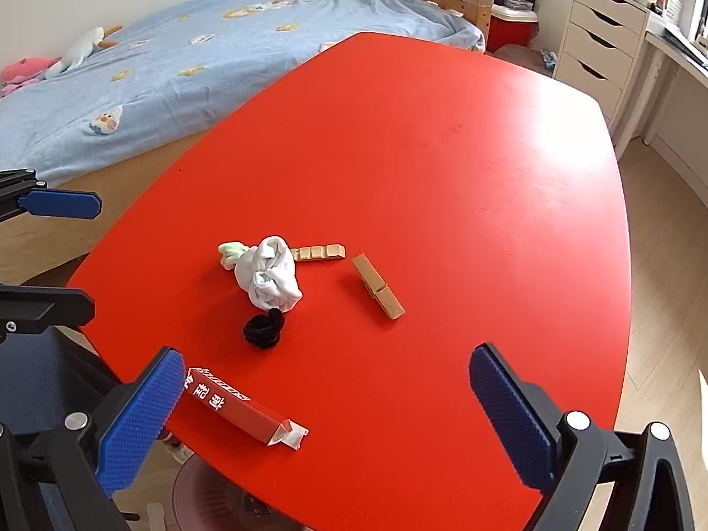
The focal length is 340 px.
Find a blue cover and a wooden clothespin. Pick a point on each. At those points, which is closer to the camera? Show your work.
Blue cover: pixel (283, 20), depth ≈ 92.0 cm
Wooden clothespin: pixel (372, 279), depth ≈ 26.4 cm
Depths: 26.4 < 92.0
Closer to the camera: wooden clothespin
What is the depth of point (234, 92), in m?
0.656
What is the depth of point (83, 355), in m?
0.328
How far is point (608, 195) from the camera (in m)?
0.309
